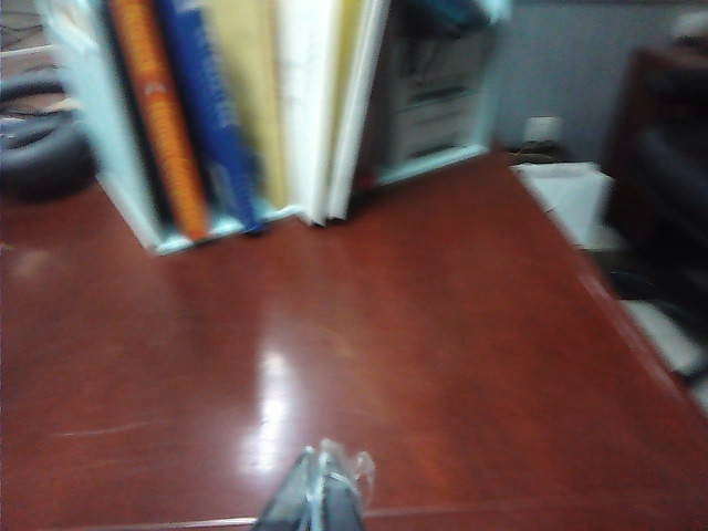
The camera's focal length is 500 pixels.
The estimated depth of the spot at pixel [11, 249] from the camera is 0.407 meters.
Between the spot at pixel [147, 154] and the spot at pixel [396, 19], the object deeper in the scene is the spot at pixel [396, 19].
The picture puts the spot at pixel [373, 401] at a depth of 0.276 meters.
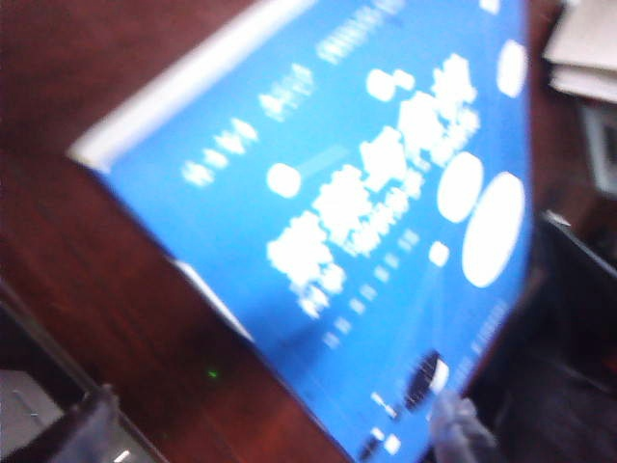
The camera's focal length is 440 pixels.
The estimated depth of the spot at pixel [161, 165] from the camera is 0.096 meters.
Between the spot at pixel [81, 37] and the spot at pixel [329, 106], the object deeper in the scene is the spot at pixel [329, 106].
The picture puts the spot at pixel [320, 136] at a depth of 0.124 meters.
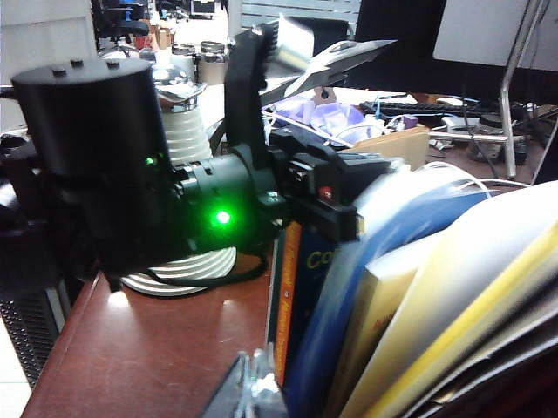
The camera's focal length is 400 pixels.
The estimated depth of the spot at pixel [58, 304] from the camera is 0.531 meters.
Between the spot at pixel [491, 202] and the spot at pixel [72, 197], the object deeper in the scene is the spot at pixel [491, 202].
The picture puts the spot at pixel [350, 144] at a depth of 0.931 meters.
